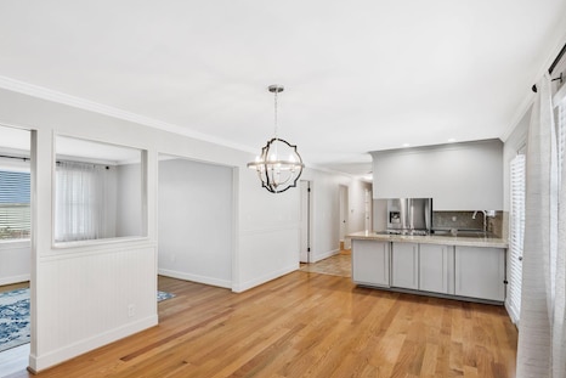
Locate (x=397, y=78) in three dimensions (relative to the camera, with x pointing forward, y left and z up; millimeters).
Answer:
(2888, -930, 907)

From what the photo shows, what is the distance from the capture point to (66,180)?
20.1ft

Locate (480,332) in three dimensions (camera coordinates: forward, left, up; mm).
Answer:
(3891, -2284, -1712)

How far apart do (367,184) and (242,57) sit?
10.5 meters

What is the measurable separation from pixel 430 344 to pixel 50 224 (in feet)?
13.4

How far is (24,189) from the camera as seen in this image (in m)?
5.65

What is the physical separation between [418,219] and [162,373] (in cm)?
532

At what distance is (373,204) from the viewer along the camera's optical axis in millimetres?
7016

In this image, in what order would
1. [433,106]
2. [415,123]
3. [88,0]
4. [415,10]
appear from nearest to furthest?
[88,0]
[415,10]
[433,106]
[415,123]

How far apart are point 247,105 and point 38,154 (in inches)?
81.1

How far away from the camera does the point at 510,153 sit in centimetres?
485

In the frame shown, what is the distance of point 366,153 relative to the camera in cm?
654

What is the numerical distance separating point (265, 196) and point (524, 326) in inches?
173

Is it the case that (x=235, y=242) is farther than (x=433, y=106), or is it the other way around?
(x=235, y=242)

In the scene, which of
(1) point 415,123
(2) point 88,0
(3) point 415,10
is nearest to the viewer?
(2) point 88,0

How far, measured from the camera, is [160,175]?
655 centimetres

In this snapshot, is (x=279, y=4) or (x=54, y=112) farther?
(x=54, y=112)

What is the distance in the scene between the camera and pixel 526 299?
7.46ft

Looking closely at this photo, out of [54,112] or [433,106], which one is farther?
[433,106]

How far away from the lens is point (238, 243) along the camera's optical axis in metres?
5.27

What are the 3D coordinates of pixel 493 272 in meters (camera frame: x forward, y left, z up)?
(4.92, -3.01, -1.26)

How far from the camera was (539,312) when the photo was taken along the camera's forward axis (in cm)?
220

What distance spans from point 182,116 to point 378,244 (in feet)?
12.8
